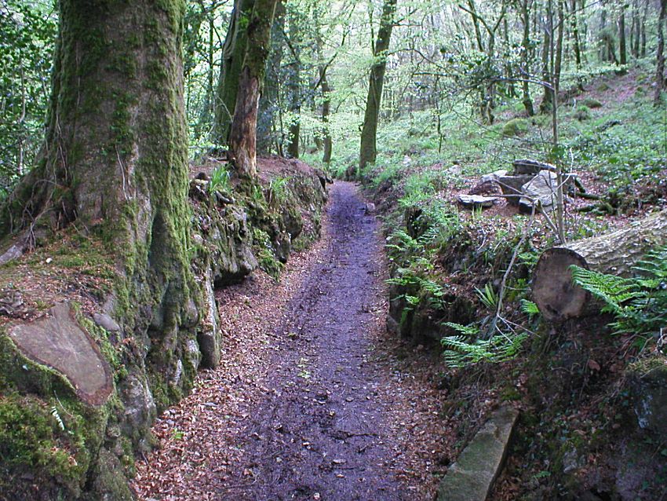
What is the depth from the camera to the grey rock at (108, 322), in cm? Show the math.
Edge pixels: (93, 313), (119, 330)
Real size across the view ≈ 28.6 cm
Size in pixels = sqrt((119 - 93)^2 + (330 - 313)^2) = 31 px
Focal length ≈ 430 px
Depth = focal length * real size / size in pixels = 430 * 28.6 / 31 = 396.7 cm
